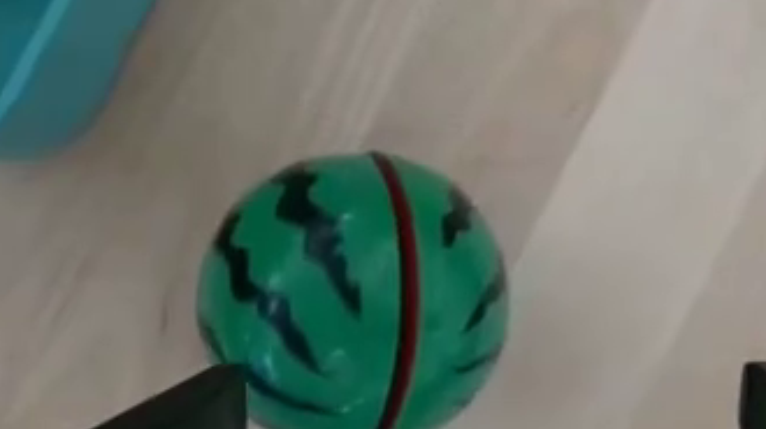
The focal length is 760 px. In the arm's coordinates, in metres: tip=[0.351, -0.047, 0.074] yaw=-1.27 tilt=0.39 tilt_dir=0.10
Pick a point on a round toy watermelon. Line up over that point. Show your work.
Round toy watermelon: pixel (353, 300)
Spot straight below the gripper: (465, 370)
Gap right in the image ≈ -0.020 m
Gap up in the image ≈ 0.013 m
Image right, in the arm's axes = (cos(yaw), sin(yaw)) = (cos(-1.27), sin(-1.27)) = (0.296, -0.955)
Image up, in the arm's axes = (-sin(yaw), cos(yaw)) = (0.955, 0.296)
Move = gap right × image right + gap up × image up = -0.020 × (0.296, -0.955) + 0.013 × (0.955, 0.296) = (0.006, 0.023) m
New position = tip + move = (0.351, -0.047) + (0.006, 0.023) = (0.357, -0.024) m
Distance to move = √(0.006² + 0.023²) = 0.024 m
Lined up before moving (within 0.02 m)? 0.024 ≥ 0.02, so no
